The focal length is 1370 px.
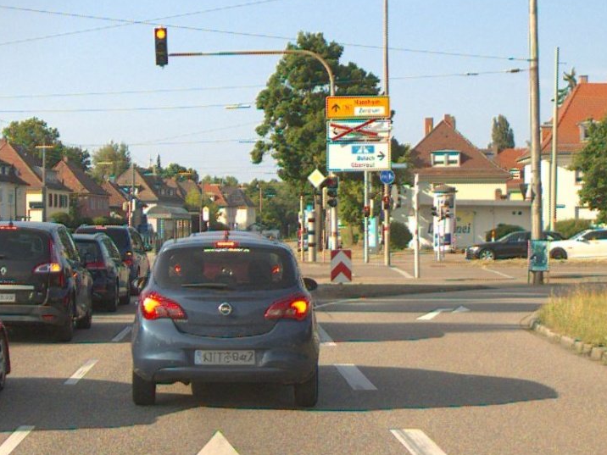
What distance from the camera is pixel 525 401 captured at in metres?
13.0

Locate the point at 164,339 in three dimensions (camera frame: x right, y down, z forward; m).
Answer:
(-1.21, 0.93, 11.85)

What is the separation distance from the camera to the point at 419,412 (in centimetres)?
1218

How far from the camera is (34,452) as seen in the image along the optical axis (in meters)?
9.41

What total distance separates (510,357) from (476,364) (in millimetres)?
1443

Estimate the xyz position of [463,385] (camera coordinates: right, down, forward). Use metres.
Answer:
(1.64, 1.56, 14.24)

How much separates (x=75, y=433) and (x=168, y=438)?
2.39 feet

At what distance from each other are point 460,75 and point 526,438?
106 ft

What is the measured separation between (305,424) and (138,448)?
5.93ft

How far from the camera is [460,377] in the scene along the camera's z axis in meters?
15.0

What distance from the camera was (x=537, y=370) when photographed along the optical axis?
636 inches

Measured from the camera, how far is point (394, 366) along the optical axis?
633 inches

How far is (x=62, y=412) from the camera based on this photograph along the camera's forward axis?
457 inches

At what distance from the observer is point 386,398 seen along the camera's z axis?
13094 mm

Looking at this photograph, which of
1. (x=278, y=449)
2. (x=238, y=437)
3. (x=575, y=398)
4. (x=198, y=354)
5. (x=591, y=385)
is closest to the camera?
(x=278, y=449)

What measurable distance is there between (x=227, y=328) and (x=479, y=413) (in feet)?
7.53

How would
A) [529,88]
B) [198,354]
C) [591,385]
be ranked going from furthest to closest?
1. [529,88]
2. [591,385]
3. [198,354]

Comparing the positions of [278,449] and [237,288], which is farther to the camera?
[237,288]

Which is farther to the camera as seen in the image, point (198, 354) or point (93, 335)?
point (93, 335)

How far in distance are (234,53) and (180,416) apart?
32.4 meters

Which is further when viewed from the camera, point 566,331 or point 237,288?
point 566,331

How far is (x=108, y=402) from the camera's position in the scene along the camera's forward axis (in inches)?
486

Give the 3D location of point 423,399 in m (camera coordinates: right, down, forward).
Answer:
(1.13, 1.56, 13.14)
